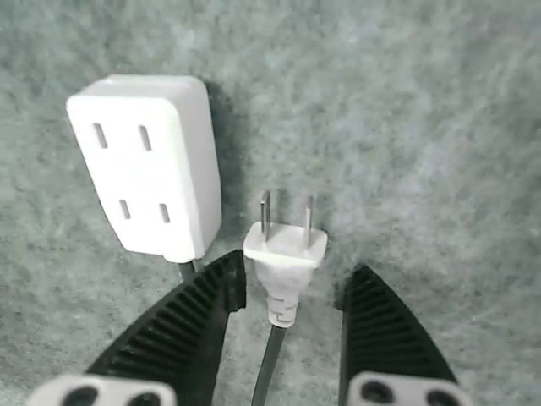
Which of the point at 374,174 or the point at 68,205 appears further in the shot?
the point at 68,205

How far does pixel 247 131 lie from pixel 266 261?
3.7 cm

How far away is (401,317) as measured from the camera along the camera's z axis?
0.095 metres

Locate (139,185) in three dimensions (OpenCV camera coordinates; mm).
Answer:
(-36, -5, 99)

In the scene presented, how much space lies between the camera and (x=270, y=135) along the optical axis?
107mm

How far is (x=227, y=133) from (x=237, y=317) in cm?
7.4

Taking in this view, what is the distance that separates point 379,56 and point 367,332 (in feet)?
0.218

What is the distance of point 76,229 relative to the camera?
0.458ft

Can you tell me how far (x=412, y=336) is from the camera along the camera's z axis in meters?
0.089

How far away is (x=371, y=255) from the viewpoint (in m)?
0.119

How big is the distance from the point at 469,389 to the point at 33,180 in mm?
173

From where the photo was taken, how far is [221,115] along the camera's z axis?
0.106 metres

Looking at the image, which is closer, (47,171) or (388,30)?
(388,30)

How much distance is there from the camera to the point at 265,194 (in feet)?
0.366

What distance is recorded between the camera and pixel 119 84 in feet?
0.314

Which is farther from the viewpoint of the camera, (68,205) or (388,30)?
(68,205)

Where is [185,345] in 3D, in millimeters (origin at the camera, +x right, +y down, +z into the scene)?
(-21, 33, 89)

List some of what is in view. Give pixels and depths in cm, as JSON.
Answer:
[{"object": "loose two-prong plug", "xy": [286, 246], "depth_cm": 10.9}, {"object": "white outlet block", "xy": [150, 164], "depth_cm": 9.5}]
